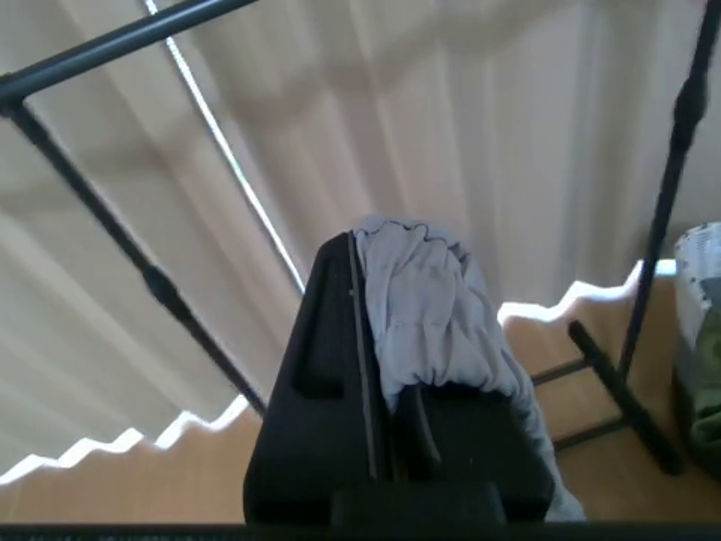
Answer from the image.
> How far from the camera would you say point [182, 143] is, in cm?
approximately 79.1 centimetres
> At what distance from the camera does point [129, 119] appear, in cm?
approximately 76.3 centimetres
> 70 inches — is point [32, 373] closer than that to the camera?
yes
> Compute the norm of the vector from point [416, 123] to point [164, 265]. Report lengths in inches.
approximately 21.1 inches
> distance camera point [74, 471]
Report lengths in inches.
approximately 55.9 inches
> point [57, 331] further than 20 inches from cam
yes
